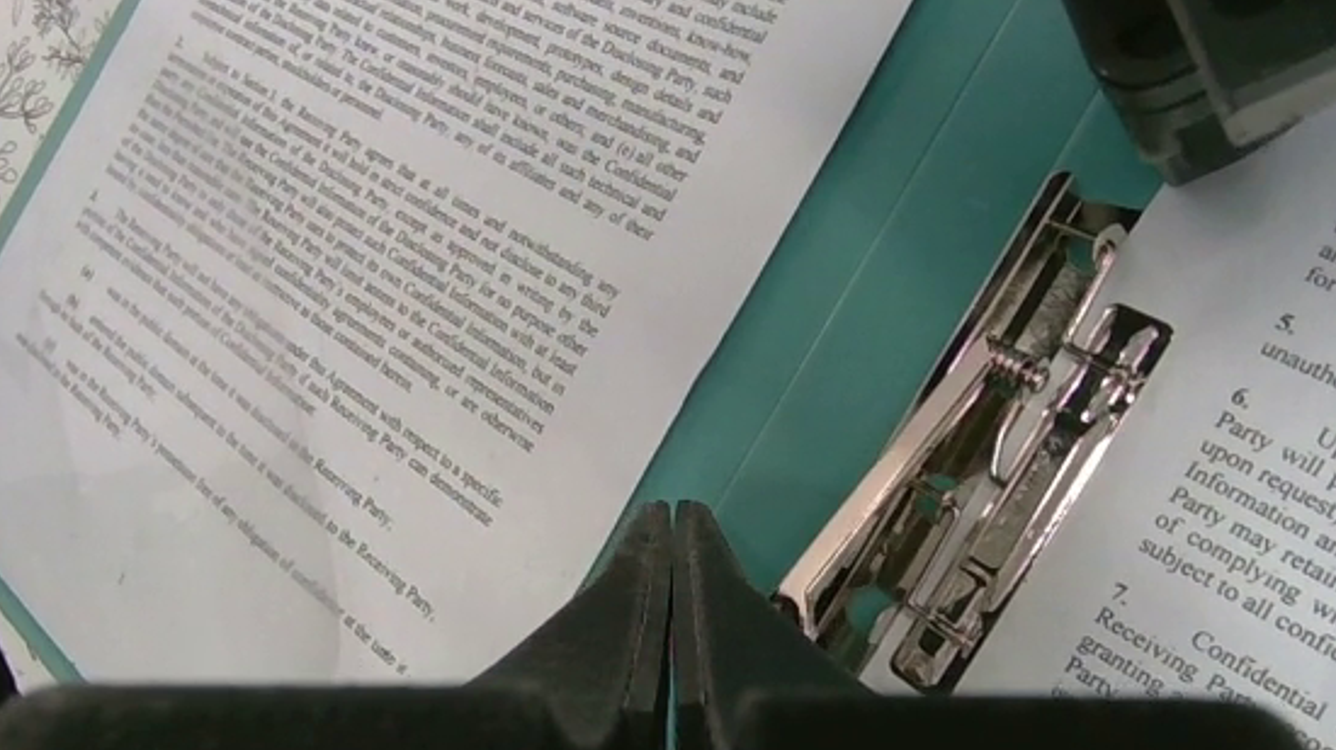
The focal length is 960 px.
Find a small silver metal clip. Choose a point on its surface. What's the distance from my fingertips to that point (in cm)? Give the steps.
Where the fingertips would meet: pixel (674, 527), depth ≈ 14.9 cm
Small silver metal clip: pixel (921, 557), depth ≈ 15.7 cm
Forward = object depth - fingertip depth = 15.7 - 14.9 = 0.8 cm
Right of the fingertips ≈ 4.1 cm
Down from the fingertips ≈ 0.6 cm
Distance = sqrt(forward^2 + right^2 + down^2) = sqrt(0.8^2 + 4.1^2 + 0.6^2) = 4.2 cm
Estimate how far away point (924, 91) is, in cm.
17.3
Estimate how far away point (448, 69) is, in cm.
21.9
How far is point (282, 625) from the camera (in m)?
0.207
